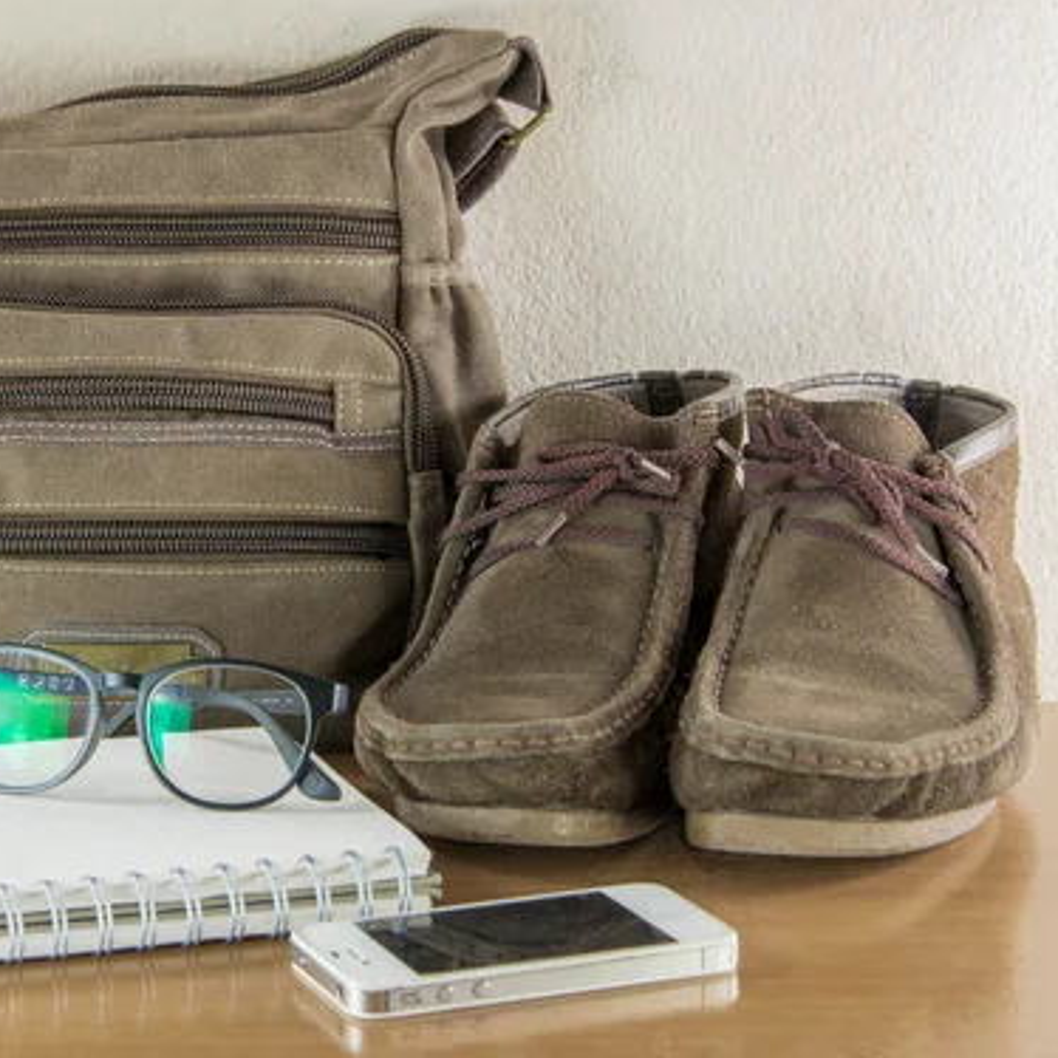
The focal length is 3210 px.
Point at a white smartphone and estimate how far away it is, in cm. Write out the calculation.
Pixel: (513, 949)
Endpoints: (298, 971), (734, 932)
Apparent size = √((734 − 298)² + (971 − 932)²) = 438 px
True size ≈ 12.0 cm
Distance = focal length × true size / apparent size = 3210 × 12.0 / 438 = 87.9 cm
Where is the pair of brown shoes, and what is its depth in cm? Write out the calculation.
Pixel: (719, 620)
Endpoints: (369, 694), (1014, 570)
Apparent size = √((1014 − 369)² + (694 − 570)²) = 657 px
True size ≈ 20.8 cm
Distance = focal length × true size / apparent size = 3210 × 20.8 / 657 = 101.6 cm
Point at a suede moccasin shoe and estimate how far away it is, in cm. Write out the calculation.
Pixel: (864, 629)
Endpoints: (818, 855), (915, 386)
Apparent size = √((915 − 818)² + (855 − 386)²) = 479 px
True size ≈ 15.1 cm
Distance = focal length × true size / apparent size = 3210 × 15.1 / 479 = 101.2 cm
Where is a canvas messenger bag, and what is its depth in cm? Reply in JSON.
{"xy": [80, 363], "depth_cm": 109.3}
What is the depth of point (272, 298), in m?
1.129
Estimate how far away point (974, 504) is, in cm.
106.4
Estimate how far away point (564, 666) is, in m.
1.000
